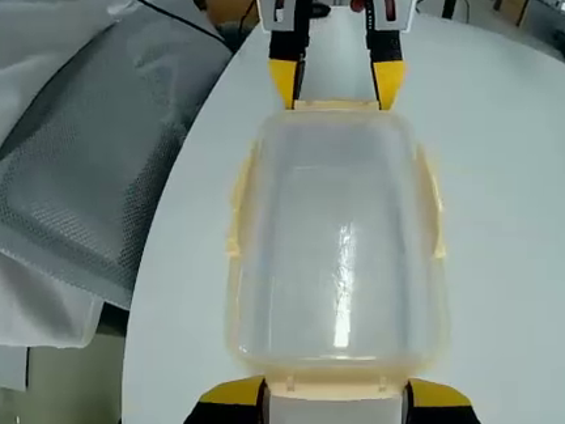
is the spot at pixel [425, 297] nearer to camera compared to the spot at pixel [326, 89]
yes
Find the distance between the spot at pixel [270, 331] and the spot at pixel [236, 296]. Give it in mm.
40
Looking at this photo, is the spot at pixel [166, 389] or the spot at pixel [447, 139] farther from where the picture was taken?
spot at pixel [447, 139]
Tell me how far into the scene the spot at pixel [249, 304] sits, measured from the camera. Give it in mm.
186
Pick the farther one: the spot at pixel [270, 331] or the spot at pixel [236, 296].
spot at pixel [236, 296]
